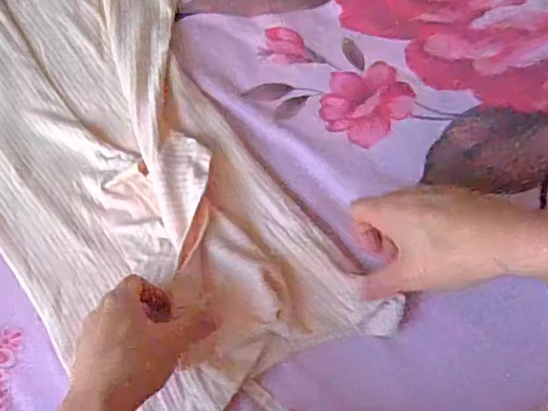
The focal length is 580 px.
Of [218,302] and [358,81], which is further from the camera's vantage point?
[358,81]

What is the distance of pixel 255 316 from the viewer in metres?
0.486

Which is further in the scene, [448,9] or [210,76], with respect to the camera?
[448,9]

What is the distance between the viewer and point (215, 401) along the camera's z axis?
47.3 centimetres

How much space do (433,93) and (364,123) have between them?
0.248 ft

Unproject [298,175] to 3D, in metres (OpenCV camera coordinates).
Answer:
(0.020, -0.029, 0.560)

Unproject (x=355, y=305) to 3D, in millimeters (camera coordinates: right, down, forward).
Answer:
(64, 84, 509)

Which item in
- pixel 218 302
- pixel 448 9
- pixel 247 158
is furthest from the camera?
pixel 448 9

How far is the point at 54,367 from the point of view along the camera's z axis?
1.546 feet

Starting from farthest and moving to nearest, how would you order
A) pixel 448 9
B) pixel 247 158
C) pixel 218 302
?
1. pixel 448 9
2. pixel 247 158
3. pixel 218 302

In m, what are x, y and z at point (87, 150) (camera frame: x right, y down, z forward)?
(-0.180, -0.053, 0.534)

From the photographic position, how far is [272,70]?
605 mm

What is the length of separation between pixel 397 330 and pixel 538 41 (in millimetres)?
355

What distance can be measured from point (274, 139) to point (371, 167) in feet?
0.314

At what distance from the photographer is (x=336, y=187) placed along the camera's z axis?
22.05 inches

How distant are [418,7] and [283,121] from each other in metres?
0.203

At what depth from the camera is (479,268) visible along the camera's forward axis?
42.1cm

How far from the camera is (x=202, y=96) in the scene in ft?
1.878

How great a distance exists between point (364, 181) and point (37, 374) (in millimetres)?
343

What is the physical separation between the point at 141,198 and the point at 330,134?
7.77 inches

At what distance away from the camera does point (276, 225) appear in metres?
0.525

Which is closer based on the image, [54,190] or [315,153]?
[54,190]

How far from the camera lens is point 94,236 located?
0.507 meters
